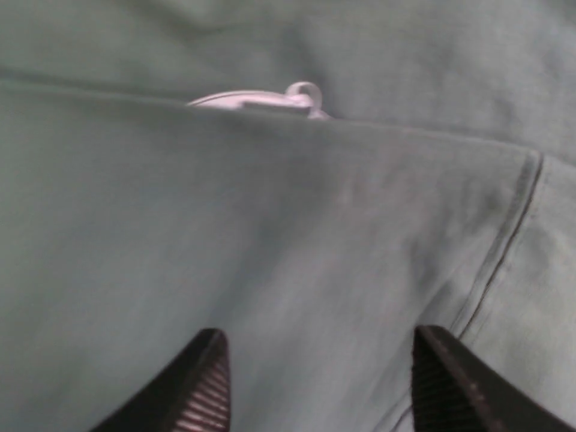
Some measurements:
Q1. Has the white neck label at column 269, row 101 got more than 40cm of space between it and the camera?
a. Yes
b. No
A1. b

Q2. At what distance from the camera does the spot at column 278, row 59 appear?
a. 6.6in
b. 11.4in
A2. a

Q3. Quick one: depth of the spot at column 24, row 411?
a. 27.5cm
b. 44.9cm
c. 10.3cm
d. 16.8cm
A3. d

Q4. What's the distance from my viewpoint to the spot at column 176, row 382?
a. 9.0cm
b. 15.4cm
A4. a

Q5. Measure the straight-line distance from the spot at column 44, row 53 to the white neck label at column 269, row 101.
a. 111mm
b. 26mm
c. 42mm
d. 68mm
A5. d

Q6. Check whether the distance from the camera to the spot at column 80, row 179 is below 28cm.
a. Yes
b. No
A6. a

